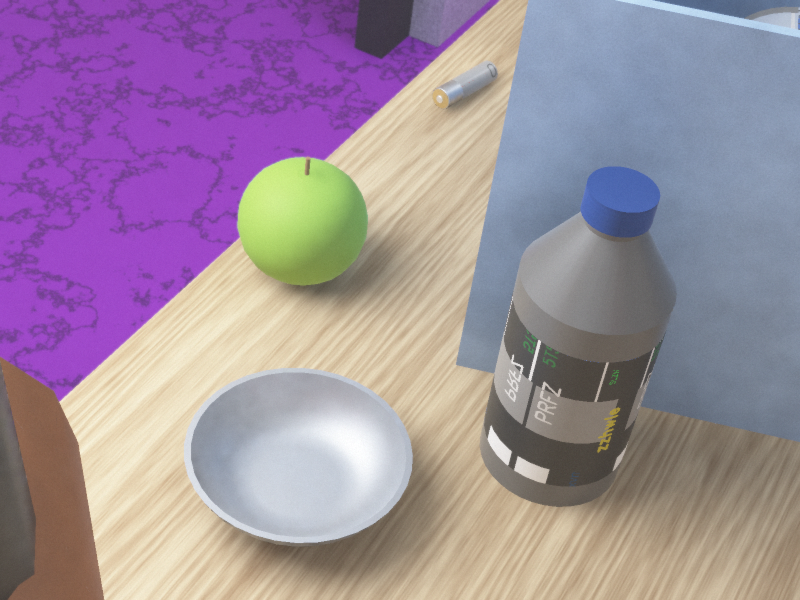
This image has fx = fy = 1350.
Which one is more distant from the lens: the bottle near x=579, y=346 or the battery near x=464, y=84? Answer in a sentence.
I think the battery.
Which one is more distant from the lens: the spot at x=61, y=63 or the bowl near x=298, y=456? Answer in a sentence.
I think the spot at x=61, y=63.
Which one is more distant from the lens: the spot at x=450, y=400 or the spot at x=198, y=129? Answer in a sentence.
I think the spot at x=198, y=129.
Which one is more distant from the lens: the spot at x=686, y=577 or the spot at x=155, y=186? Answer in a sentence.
I think the spot at x=155, y=186.
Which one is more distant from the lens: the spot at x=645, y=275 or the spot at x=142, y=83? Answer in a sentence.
I think the spot at x=142, y=83.
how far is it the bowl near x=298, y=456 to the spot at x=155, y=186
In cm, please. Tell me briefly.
Best guess: 156.6 centimeters.
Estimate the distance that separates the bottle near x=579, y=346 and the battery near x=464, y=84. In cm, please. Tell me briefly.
Around 33.7 centimeters.
